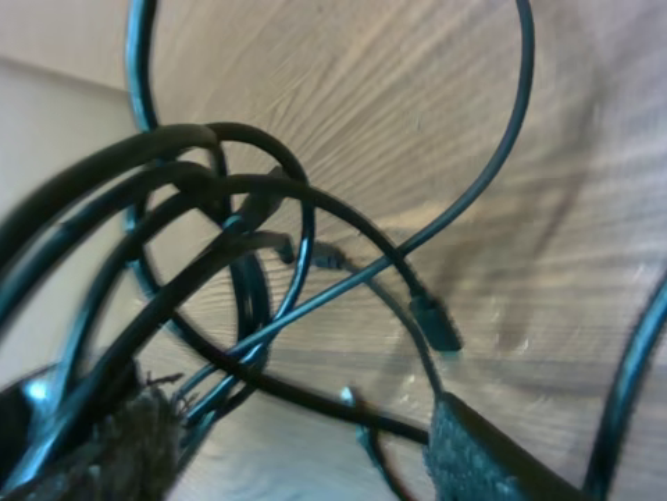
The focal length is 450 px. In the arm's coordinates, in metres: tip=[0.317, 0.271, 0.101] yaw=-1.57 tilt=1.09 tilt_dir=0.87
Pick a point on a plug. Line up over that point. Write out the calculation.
Plug: at (448, 343)
Where the gripper would land: (573, 382)
Offset right in the image ≈ -0.052 m
Offset up in the image ≈ 0.012 m
Image right, in the arm's axes = (cos(yaw), sin(yaw)) = (cos(-1.57), sin(-1.57)) = (0.001, -1.000)
Image up, in the arm's axes = (-sin(yaw), cos(yaw)) = (1.000, 0.001)
Move = offset right · image right + offset up · image up = -0.052 · (0.001, -1.000) + 0.012 · (1.000, 0.001) = (0.012, 0.052) m
Target = tip + move = (0.317, 0.271) + (0.012, 0.052) = (0.329, 0.323) m
Distance to move = √(0.012² + 0.052²) = 0.053 m
Already lined up (within 0.02 m)? 0.053 ≥ 0.02, so no
